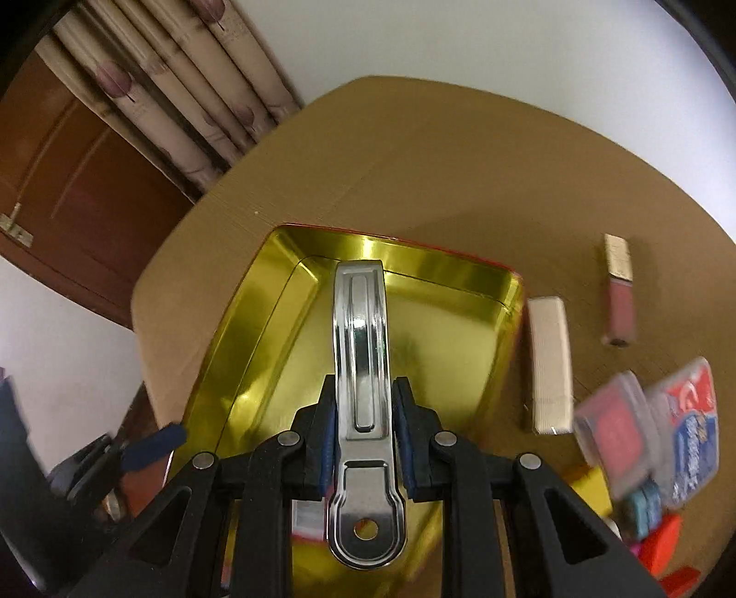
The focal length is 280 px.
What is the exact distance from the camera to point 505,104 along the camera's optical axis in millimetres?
216

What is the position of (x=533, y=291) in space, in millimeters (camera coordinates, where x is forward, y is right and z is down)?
(151, 99, -14)

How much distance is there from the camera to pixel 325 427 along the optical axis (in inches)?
3.41

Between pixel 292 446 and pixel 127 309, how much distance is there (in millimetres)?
1049

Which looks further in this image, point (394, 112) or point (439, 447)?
point (394, 112)

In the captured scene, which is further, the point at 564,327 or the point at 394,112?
the point at 394,112

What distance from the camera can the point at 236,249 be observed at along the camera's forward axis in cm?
25.6

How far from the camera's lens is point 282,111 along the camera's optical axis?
591 mm

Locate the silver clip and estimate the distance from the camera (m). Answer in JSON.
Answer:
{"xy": [364, 368], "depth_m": 0.105}

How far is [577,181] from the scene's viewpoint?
0.162 metres

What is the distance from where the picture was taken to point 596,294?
135 millimetres

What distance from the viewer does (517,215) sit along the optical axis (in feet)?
0.561

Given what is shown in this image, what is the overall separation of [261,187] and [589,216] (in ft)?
1.054

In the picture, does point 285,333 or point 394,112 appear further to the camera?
point 394,112

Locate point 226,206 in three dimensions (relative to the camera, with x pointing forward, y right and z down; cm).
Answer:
(29.7, -17.7, -13.2)

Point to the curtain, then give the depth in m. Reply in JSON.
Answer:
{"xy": [184, 106], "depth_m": 0.428}

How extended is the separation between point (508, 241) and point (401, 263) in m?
0.078

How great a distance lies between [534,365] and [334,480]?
0.105 meters

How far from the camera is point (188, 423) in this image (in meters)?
0.134
